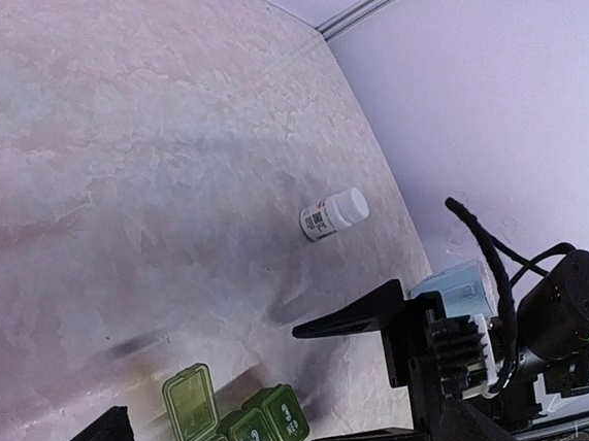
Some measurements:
If the aim is to nudge the lid at (189, 394) so it ends up further from the white bottle at (345, 208), should the gripper contact the lid at (189, 394) on its left or right side from the camera's perspective? Answer in JSON. -> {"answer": "right"}
Suppose someone pokes the lid at (189, 394) so it slides right in the picture; does it go away from the centre or toward the centre of the frame? Answer in JSON. -> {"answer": "toward the centre"}
Quick one, camera's view: which side of the white bottle at (345, 208) is closer to the gripper, left or right? Answer in JSON. -> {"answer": "left"}
Suppose scene points in front of the lens get negative z values. Which object's z is the maximum of the two, the lid at (189, 394) or the white bottle at (345, 208)? Answer in JSON. -> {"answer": "the lid"}
Viewed upside down, would the white bottle at (345, 208) look higher in the photo than the lid at (189, 394)? Answer in JSON. -> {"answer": "no"}
